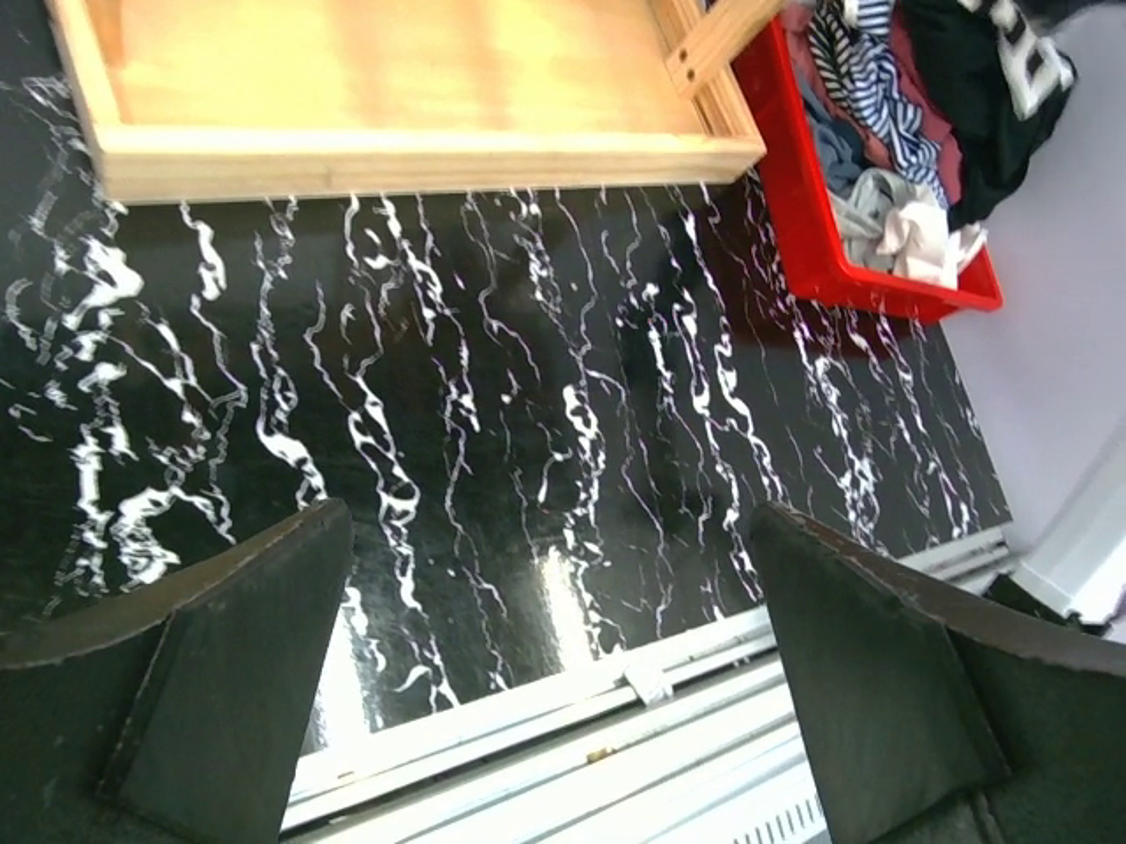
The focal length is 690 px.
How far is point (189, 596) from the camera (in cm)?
9.0
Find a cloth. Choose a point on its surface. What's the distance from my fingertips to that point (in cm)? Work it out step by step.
Where the fingertips would meet: pixel (556, 517), depth ~ 14.9 cm
Cloth: pixel (998, 80), depth ~ 66.1 cm
Ahead = object depth - fingertip depth = 66.1 - 14.9 = 51.2 cm
Right of the fingertips ~ 42.4 cm
Down from the fingertips ~ -35.9 cm
Total distance = sqrt(ahead**2 + right**2 + down**2) = sqrt(51.2**2 + 42.4**2 + (-35.9)**2) = 75.6 cm
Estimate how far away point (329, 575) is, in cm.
13.6
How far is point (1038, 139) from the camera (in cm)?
71.8
